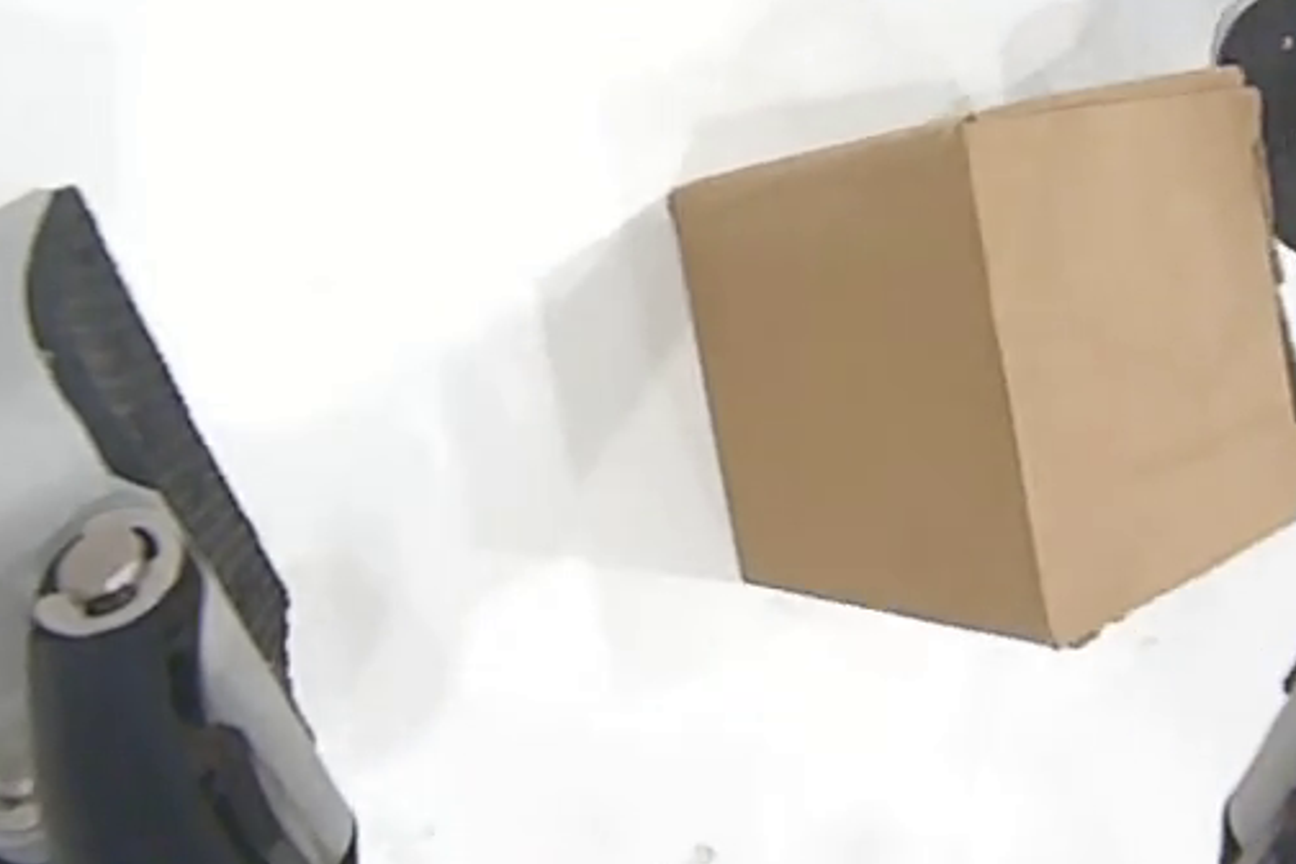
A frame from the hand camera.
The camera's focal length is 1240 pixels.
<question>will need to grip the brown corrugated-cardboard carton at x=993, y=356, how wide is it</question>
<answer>106 mm.</answer>
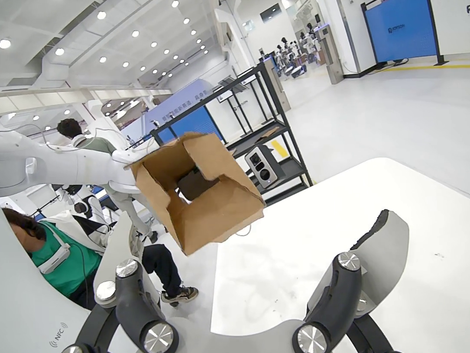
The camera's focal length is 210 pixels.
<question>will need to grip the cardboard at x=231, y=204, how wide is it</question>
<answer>79 mm.</answer>
